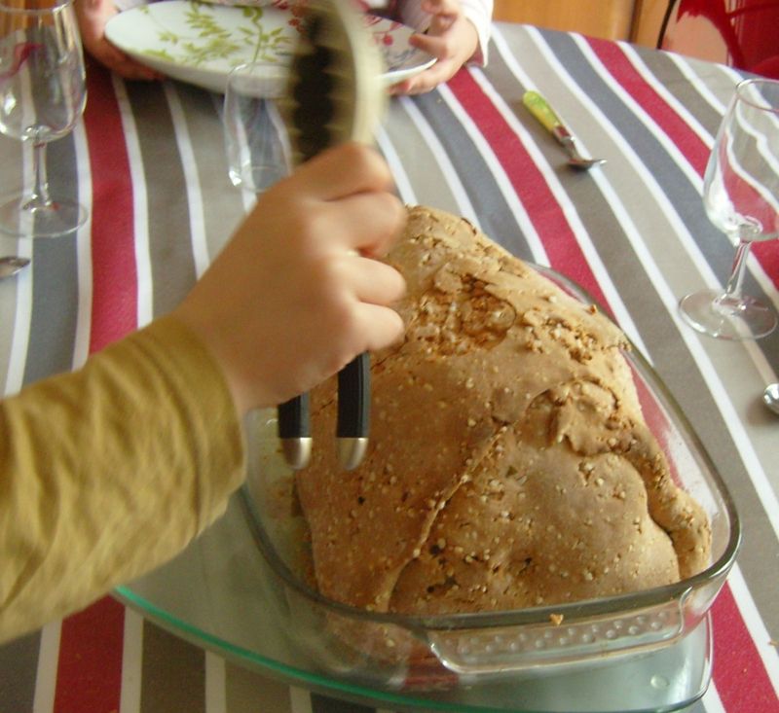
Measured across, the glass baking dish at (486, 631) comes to 24 centimeters.
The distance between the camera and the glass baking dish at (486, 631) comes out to 73 centimeters.
